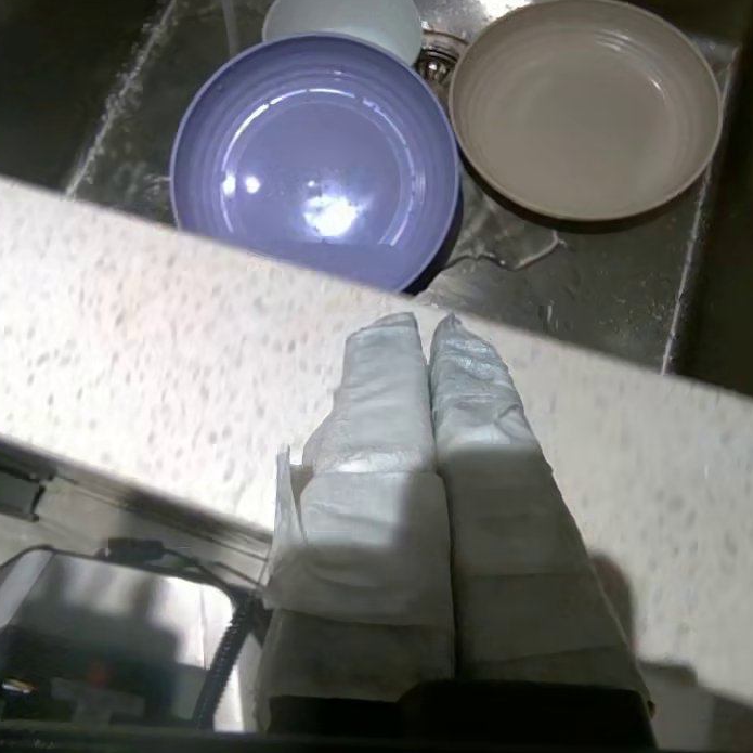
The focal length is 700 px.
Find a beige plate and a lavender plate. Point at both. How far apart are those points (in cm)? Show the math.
Beige plate: pixel (584, 100), depth ≈ 53.5 cm
Lavender plate: pixel (314, 148), depth ≈ 48.9 cm
Gap in the image plane ≈ 21.1 cm
Depth gap = 53.5 - 48.9 = 4.6 cm
Straight-line distance = sqrt(gap in the image plane^2 + depth gap^2) = sqrt(21.1^2 + 4.6^2) = 21.6 cm
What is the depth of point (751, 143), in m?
0.49
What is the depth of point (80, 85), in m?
0.52
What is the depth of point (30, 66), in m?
0.47
